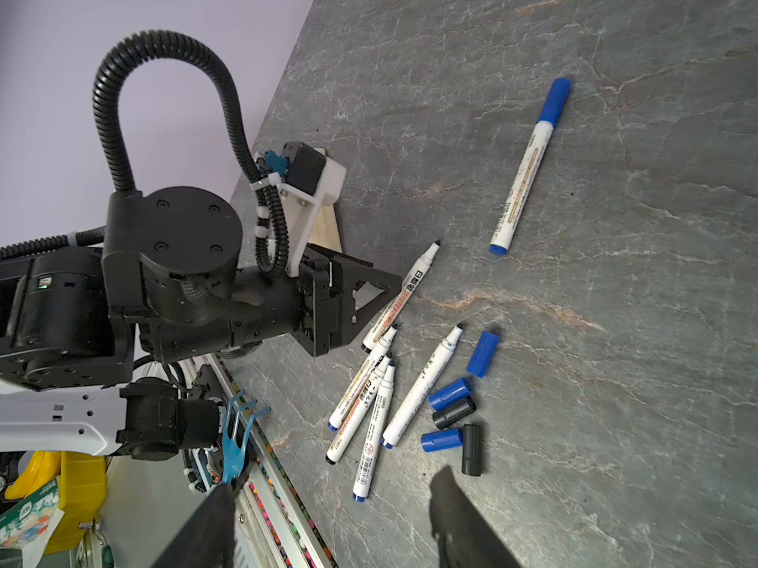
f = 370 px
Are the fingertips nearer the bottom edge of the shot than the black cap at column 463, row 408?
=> Yes.
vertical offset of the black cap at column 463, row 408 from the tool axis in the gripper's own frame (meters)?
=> Move the gripper 0.121m down.
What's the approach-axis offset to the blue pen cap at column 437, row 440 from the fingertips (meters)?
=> About 0.156m, forward only.
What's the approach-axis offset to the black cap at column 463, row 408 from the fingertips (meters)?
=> About 0.160m, forward only.
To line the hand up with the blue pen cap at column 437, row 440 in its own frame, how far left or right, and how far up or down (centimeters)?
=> Go 8.5cm right and 14.9cm down.
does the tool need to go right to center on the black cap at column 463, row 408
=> Yes.
